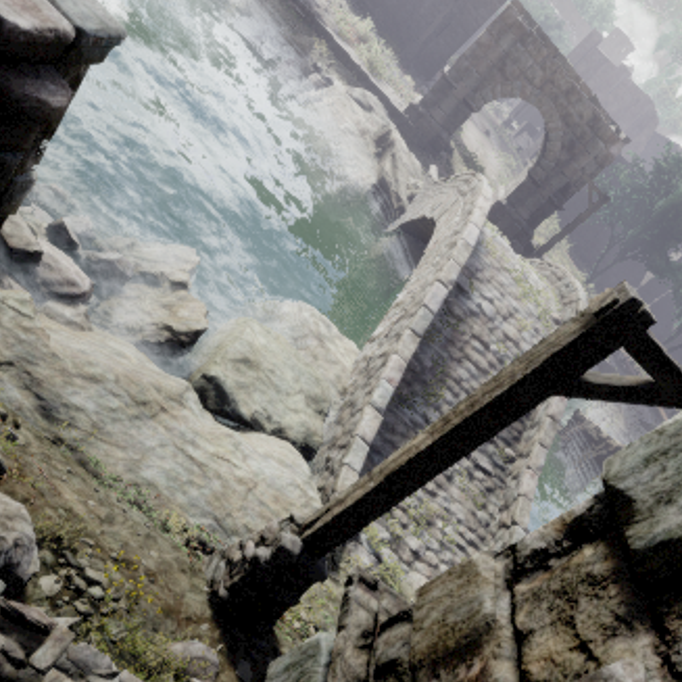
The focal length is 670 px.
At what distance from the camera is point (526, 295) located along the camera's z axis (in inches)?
649

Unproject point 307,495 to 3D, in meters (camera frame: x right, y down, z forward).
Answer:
(-0.46, 2.20, 9.25)

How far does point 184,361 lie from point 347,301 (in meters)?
9.40

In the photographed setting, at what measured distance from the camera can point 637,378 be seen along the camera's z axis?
4967 mm

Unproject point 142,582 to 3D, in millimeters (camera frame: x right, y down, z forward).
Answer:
(-1729, 2140, 5741)

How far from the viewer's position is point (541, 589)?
2865 mm

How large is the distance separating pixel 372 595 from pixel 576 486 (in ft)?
74.2

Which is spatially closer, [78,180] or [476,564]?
[476,564]

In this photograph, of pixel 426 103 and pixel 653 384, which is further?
pixel 426 103

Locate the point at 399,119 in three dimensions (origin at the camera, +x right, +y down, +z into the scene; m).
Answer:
(2.55, -9.15, 29.27)

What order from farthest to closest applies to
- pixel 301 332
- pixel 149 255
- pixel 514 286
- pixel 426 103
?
pixel 426 103 > pixel 514 286 > pixel 301 332 > pixel 149 255

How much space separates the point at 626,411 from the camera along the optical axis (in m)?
32.7

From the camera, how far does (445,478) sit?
41.3 feet

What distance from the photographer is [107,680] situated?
362 centimetres

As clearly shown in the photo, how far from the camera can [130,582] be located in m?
5.62

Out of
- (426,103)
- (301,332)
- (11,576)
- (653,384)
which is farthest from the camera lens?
(426,103)

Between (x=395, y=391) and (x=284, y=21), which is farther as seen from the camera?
(x=284, y=21)

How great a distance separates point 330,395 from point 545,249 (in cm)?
1944

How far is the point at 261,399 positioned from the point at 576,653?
8339 mm

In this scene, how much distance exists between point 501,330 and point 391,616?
1214 cm

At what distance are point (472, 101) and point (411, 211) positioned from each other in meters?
9.63

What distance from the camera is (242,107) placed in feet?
75.4

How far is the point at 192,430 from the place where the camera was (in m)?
8.50
